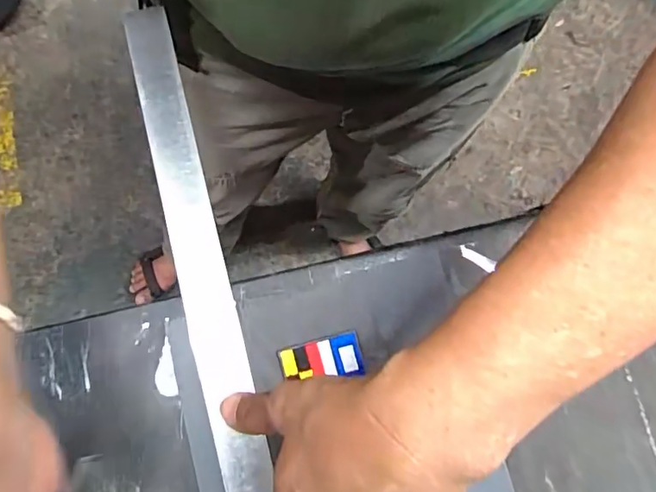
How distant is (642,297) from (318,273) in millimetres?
193

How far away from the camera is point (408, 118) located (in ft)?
1.680

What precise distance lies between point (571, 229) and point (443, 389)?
0.220ft

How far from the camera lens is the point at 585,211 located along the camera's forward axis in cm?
16.2

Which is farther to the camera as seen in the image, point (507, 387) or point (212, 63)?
point (212, 63)

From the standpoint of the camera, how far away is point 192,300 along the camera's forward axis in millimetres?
312

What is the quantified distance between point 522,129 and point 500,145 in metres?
0.067

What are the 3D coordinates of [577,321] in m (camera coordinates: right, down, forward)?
(0.077, 0.024, 0.163)

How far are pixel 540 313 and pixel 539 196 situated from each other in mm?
1206

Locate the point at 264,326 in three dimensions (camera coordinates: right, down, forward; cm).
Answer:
(-4.0, 5.0, 31.2)

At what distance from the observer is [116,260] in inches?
47.39

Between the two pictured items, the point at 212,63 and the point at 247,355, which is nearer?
the point at 247,355

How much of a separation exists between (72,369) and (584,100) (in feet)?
4.602

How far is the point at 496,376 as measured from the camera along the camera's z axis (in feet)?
0.562

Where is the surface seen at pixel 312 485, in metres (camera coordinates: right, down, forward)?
(-0.007, 0.103, 0.217)

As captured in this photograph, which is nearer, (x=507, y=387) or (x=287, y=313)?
(x=507, y=387)

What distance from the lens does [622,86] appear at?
1382 mm

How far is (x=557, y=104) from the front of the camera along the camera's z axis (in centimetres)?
133.2

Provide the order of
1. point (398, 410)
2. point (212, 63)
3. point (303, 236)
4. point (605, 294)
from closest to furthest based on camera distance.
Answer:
point (605, 294), point (398, 410), point (212, 63), point (303, 236)

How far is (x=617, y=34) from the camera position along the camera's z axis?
1414 millimetres

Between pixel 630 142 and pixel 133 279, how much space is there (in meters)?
1.133

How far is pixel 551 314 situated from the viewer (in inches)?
6.48

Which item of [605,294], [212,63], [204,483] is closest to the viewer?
[605,294]
